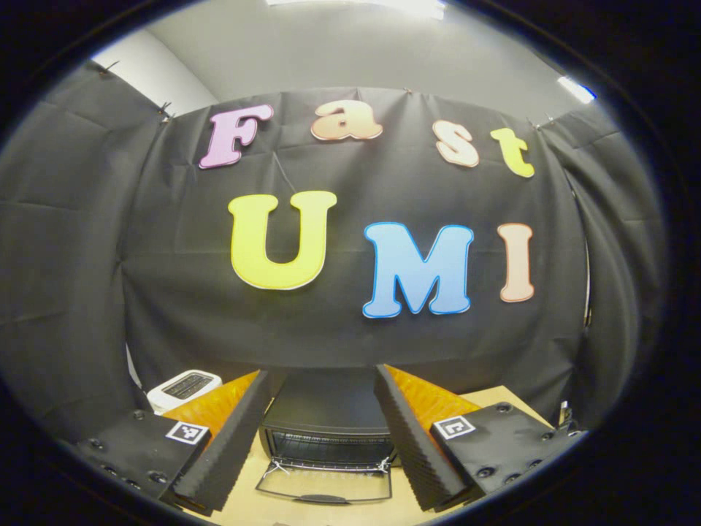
Q1. Which is the more distant of the white appliance located at (183, 387) and the spot at (152, 272)?
A1. spot at (152, 272)

Q2. quick q: the spot at (253, 207) under 100 centimetres from the cam?
A2. yes

Q3. Which is the closer of the two, the oven located at (326, 416) or the spot at (146, 378)?
A3. oven located at (326, 416)

Q4. From where this photo was taken, how far away is the spot at (253, 336) (cm)? Just the number.
A4. 65.0

Q5. How far does the camera sit from the spot at (228, 148) (cm)? Just the number.
A5. 71.5

Q6. What's the distance to the spot at (319, 288) from the camera position (cm)? Just the number.
A6. 66.8

Q7. Depth reading at the spot at (502, 258) (cm)? Just the number.
A7. 70.1

